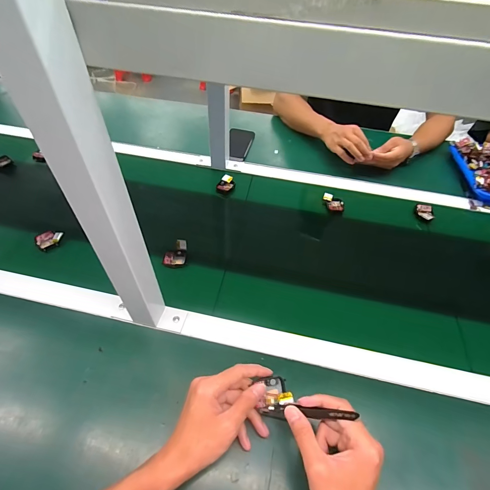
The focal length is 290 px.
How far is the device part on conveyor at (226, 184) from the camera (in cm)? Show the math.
Edges: (225, 174), (225, 194)
Actual size ≈ 4.9 cm
Size in pixels = 194 − 174 = 20 px
Distance = focal length × actual size ÷ size in pixels = 290 × 4.9 ÷ 20 = 71.0 cm
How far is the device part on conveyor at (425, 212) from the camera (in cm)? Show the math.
Edges: (414, 213), (433, 213)
Actual size ≈ 4.3 cm
Size in pixels = 433 − 414 = 19 px
Distance = focal length × actual size ÷ size in pixels = 290 × 4.3 ÷ 19 = 65.6 cm
